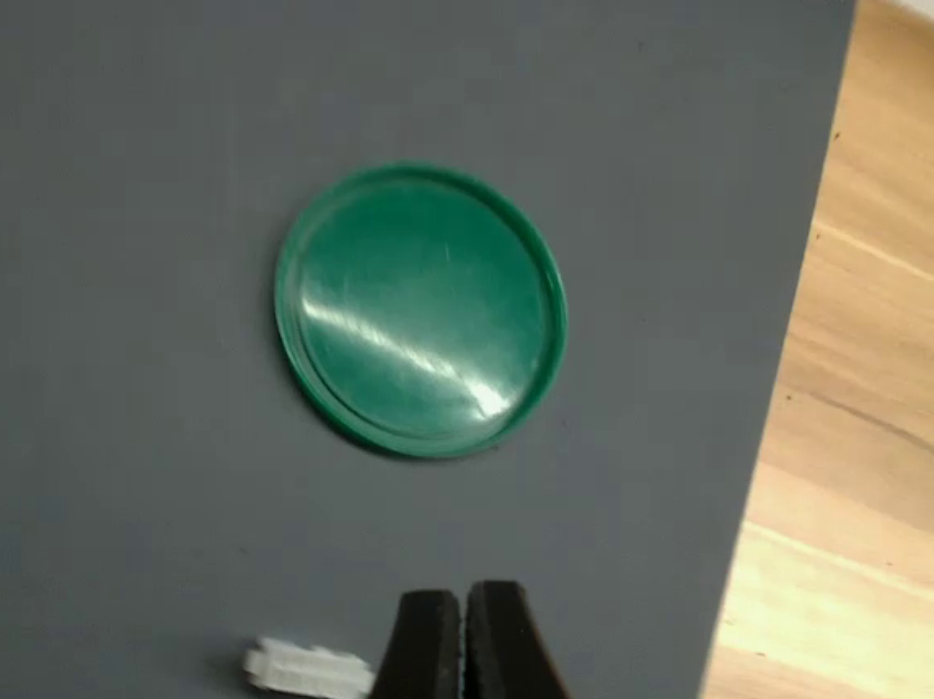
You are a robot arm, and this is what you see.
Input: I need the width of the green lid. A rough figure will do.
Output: Approx. 87 millimeters.
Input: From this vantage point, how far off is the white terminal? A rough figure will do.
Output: Approx. 240 millimeters.
